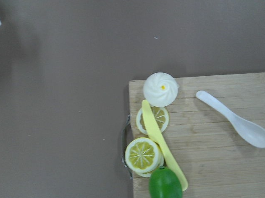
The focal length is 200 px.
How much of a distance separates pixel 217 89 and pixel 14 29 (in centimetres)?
39.8

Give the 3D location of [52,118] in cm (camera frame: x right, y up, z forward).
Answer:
(-14.9, -3.6, 36.4)

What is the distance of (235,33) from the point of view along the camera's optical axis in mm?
377

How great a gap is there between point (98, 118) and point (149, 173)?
0.437 ft

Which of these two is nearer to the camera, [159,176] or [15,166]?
[159,176]

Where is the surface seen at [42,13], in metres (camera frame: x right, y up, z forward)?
(-0.173, 0.166, 0.377)

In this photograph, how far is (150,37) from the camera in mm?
375

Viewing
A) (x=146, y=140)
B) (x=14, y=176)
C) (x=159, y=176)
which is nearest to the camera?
(x=159, y=176)

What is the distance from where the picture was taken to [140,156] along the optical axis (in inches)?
13.03

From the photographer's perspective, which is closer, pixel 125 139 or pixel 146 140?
pixel 146 140

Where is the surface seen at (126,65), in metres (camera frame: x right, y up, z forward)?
(-0.012, 0.065, 0.371)

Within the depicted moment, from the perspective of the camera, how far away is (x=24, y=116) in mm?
364

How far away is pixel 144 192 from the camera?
34.4 cm

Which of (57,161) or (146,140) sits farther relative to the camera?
(57,161)

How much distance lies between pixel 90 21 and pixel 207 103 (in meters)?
0.265

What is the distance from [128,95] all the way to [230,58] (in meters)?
0.208

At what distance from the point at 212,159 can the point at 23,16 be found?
0.443 meters

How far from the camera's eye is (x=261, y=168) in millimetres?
349

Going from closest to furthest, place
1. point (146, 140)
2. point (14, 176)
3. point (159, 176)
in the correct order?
point (159, 176) → point (146, 140) → point (14, 176)

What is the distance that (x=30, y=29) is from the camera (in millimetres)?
375

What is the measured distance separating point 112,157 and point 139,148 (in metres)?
0.061

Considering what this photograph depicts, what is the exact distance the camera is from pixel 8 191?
35.4 centimetres

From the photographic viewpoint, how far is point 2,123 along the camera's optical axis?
14.26 inches
